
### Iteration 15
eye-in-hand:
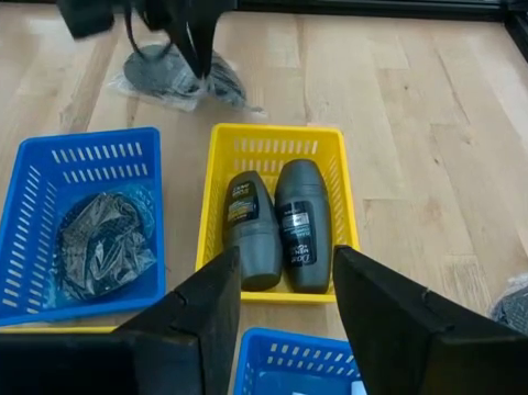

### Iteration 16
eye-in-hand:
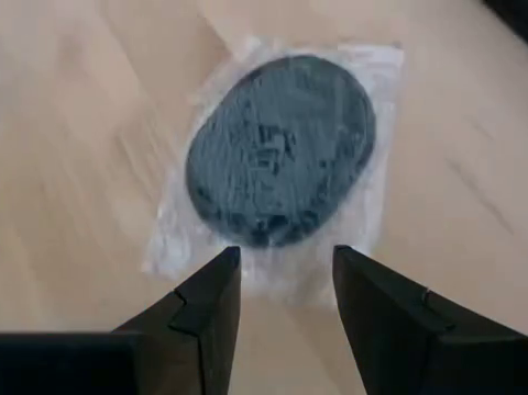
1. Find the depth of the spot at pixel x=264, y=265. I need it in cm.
15.7 cm.
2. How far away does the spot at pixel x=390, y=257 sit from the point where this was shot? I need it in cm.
15.2 cm.
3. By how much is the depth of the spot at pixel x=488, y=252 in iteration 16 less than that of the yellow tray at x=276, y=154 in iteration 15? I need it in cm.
17.9 cm.
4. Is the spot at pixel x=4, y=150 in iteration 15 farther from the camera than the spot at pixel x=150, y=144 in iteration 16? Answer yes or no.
Yes.
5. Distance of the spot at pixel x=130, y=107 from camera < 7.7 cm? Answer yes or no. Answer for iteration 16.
No.
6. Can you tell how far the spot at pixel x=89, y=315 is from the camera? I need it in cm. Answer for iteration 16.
16.0 cm.
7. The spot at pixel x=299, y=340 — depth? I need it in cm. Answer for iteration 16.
14.9 cm.
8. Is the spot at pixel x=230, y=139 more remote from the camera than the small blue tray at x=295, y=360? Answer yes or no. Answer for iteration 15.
Yes.
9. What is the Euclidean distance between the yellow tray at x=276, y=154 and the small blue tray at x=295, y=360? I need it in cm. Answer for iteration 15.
17.4 cm.
